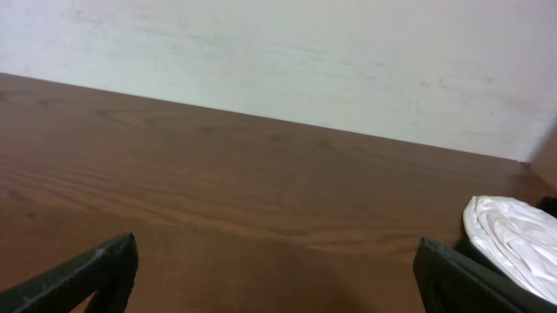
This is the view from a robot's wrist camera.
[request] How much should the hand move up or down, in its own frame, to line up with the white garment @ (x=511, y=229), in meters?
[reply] Move 0.164 m down.
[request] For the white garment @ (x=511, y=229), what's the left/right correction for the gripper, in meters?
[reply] Something like 0.300 m to the right.
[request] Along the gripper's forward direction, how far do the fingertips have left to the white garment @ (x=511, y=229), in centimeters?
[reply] 21.6 cm ahead.
